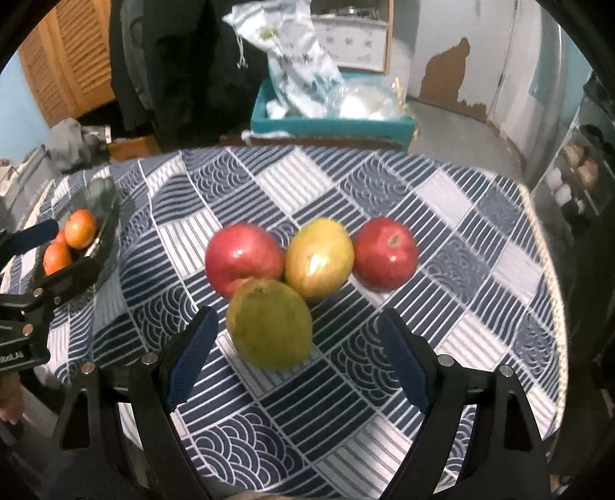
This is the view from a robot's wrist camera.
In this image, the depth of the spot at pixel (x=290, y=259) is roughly 202 mm.
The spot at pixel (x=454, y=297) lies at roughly 216 mm from the camera.
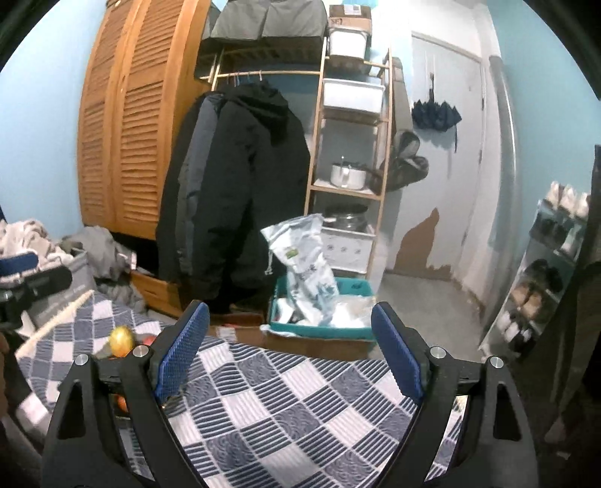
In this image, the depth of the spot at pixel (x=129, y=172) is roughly 786 mm.
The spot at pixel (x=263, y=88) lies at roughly 745 mm from the camera.
